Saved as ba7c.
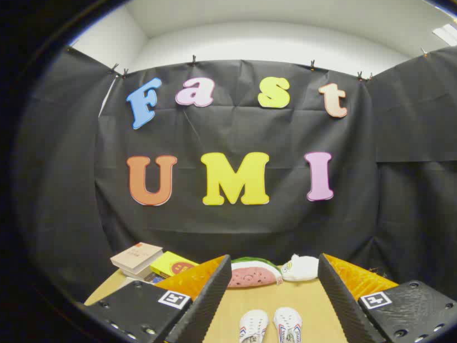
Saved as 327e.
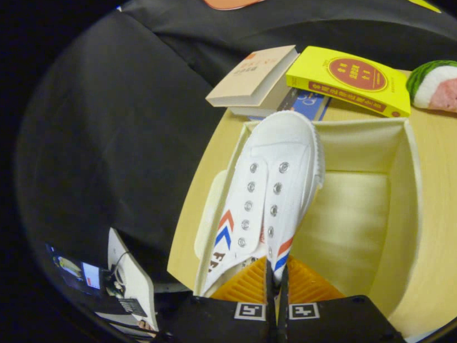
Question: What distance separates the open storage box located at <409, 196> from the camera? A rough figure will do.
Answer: 98 mm

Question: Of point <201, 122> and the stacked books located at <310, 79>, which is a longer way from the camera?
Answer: Point <201, 122>

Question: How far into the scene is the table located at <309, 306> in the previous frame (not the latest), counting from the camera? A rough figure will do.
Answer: 396 mm

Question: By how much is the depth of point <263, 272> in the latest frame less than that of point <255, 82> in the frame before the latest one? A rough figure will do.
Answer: 768 mm

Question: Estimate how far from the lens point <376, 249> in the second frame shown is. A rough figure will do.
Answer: 166 mm

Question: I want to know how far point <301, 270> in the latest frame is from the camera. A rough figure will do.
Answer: 99 mm

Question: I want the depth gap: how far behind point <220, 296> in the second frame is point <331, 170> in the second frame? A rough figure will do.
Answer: 185 mm

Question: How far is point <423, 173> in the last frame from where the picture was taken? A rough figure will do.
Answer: 164 mm

